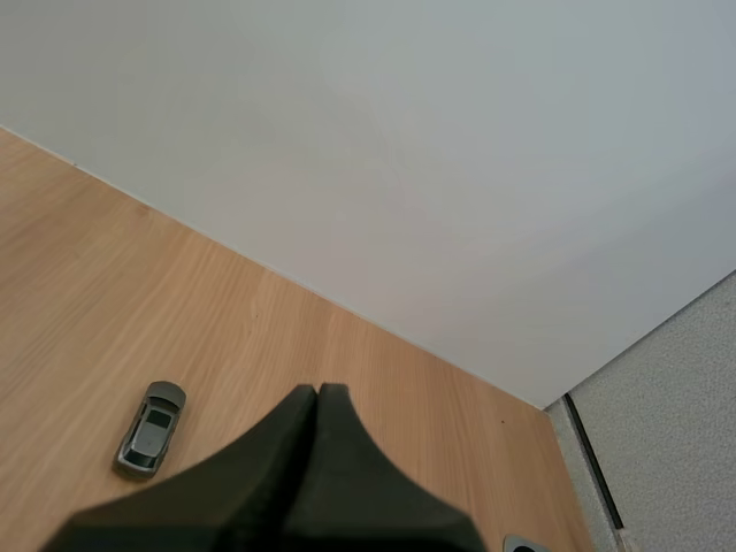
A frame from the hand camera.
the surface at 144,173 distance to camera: 41.9 cm
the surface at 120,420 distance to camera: 28.4 cm
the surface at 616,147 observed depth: 39.2 cm
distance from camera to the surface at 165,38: 35.0 cm
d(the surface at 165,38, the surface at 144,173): 12.5 cm
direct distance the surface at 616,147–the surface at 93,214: 46.6 cm
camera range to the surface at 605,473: 49.8 cm
